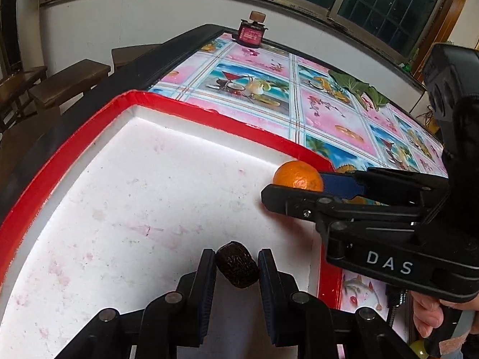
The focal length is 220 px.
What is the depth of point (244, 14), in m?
0.874
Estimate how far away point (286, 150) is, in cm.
18.6
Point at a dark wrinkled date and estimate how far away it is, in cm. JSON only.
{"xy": [236, 264], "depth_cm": 11.1}
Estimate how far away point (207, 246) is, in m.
0.139
